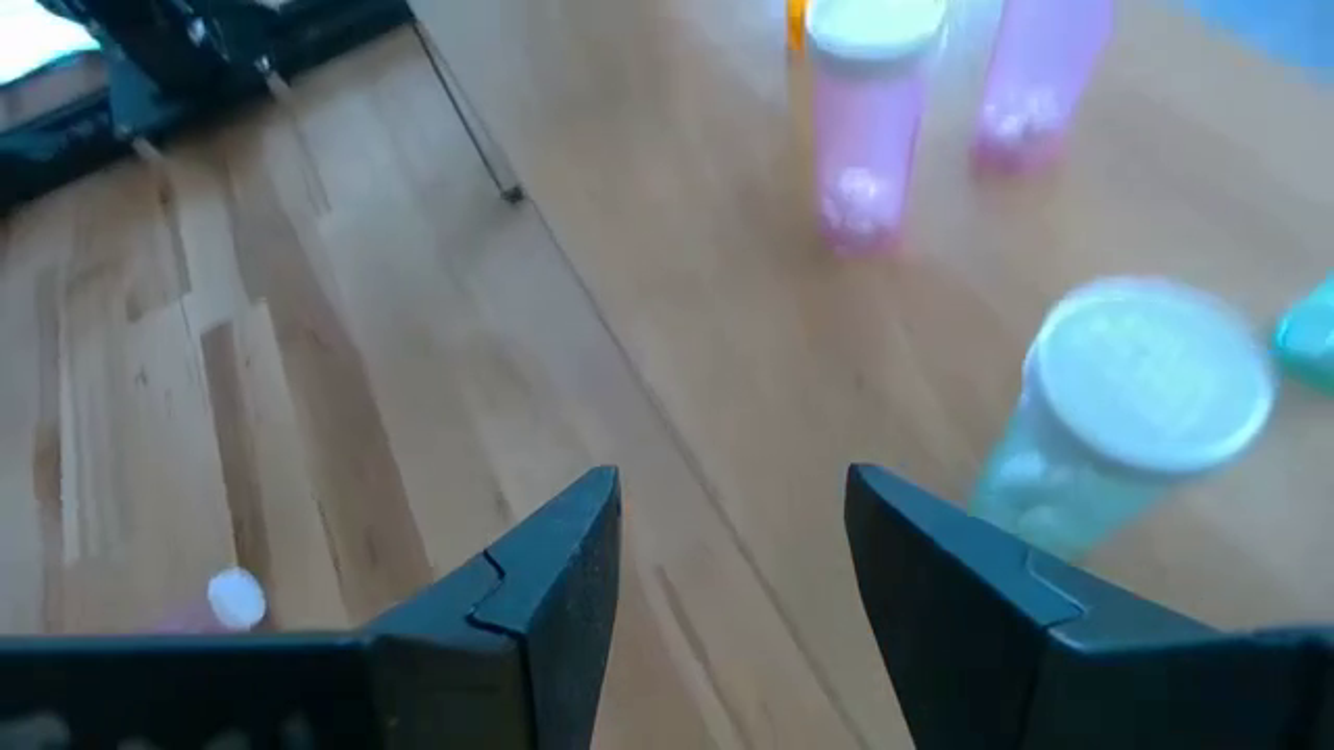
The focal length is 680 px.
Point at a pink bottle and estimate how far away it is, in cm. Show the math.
Position in the image: (1053, 32)
Edges: (990, 69), (1081, 92)
Apparent size = √((1081 - 990)² + (92 - 69)²) = 94 px
Real size ≈ 2.2 cm
Distance from the camera = focal length · real size / apparent size = 680 · 2.2 / 94 = 15.9 cm
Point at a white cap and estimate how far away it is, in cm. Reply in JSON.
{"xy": [238, 603], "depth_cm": 30.5}
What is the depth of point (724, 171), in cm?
20.0
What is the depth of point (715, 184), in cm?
19.8
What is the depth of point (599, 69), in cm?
23.1
